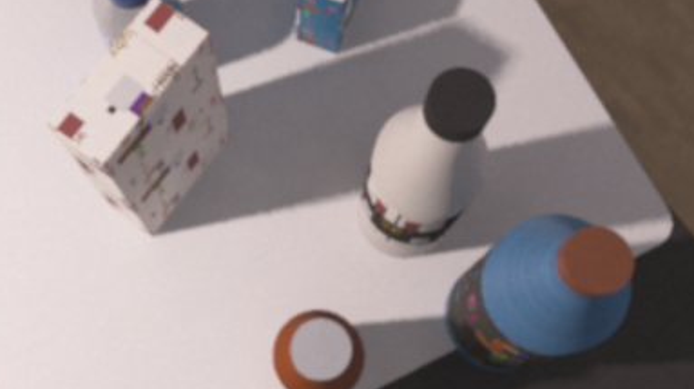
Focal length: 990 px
| the box at x=147, y=116 z-depth | 19.1 in |
| the bottle at x=428, y=165 z-depth | 19.2 in |
| the point at x=38, y=189 z-depth | 25.6 in |
